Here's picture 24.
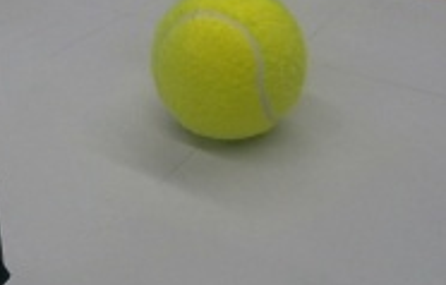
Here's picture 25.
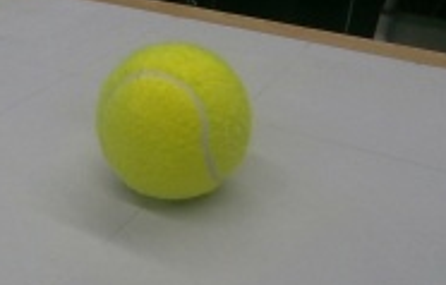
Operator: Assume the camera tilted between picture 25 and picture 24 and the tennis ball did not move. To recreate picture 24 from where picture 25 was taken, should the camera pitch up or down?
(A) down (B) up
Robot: (A)
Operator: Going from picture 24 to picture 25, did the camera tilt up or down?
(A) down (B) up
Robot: (B)
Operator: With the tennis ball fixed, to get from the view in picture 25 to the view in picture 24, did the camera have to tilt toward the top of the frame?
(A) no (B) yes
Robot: (A)
